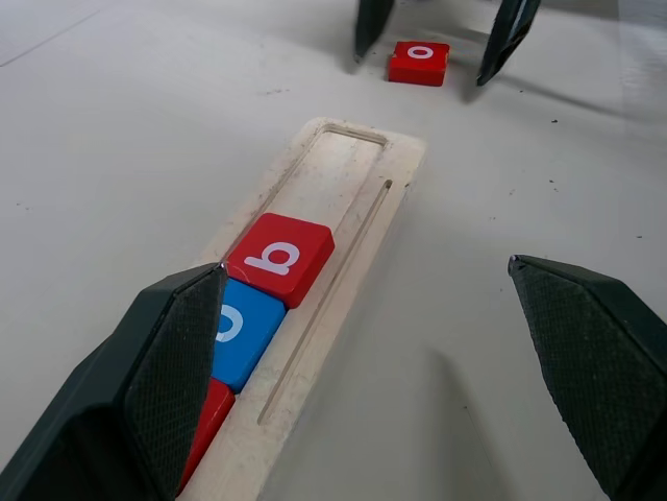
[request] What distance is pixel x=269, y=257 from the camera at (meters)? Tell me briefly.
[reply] Around 0.140 m.
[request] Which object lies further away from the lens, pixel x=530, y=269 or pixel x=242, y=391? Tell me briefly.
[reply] Pixel x=242, y=391 sits farther back.
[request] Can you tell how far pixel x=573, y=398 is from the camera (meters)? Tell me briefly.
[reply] About 0.075 m from the camera.
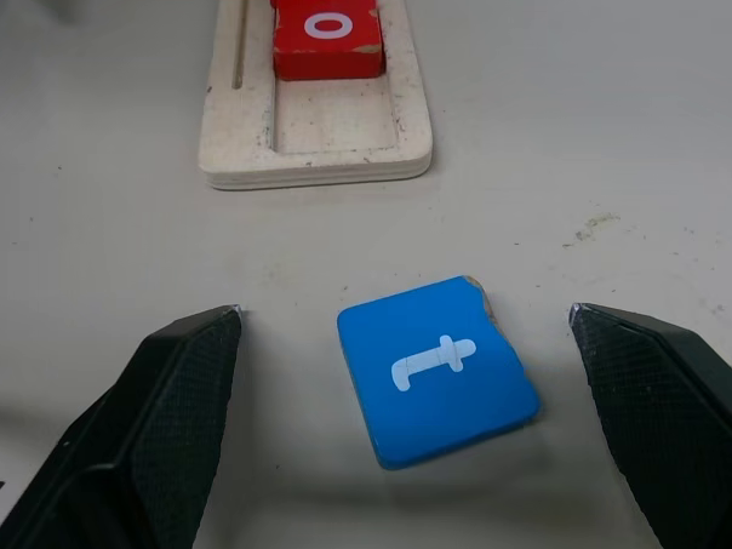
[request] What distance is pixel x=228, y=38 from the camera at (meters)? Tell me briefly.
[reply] Around 0.147 m.
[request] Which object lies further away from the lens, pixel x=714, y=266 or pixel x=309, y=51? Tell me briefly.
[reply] Pixel x=309, y=51 sits farther back.
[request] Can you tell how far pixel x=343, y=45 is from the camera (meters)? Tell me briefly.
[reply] About 0.136 m from the camera.
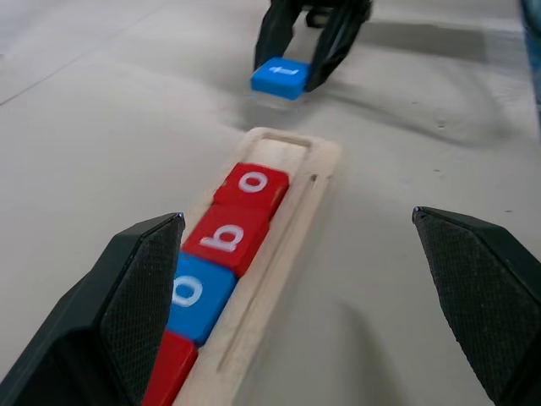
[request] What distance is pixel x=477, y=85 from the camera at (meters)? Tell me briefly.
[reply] Around 0.239 m.
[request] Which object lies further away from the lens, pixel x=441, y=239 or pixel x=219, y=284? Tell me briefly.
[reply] Pixel x=219, y=284 sits farther back.
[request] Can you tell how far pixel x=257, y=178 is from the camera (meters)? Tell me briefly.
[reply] About 0.172 m from the camera.
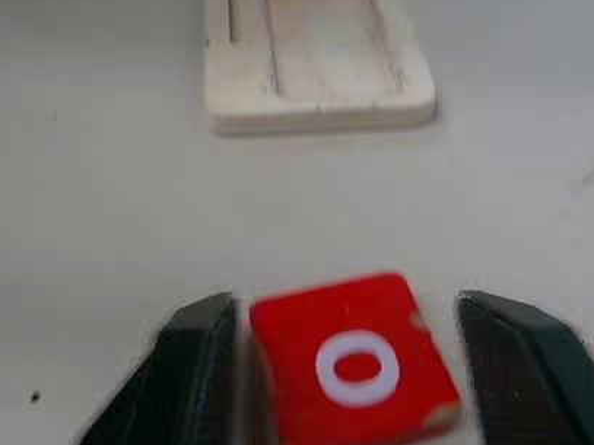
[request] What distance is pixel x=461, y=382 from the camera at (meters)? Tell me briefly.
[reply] Around 0.104 m.
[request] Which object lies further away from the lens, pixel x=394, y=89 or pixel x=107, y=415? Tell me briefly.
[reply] Pixel x=394, y=89 sits farther back.
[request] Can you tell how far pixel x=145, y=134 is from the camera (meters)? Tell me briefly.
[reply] About 0.146 m from the camera.
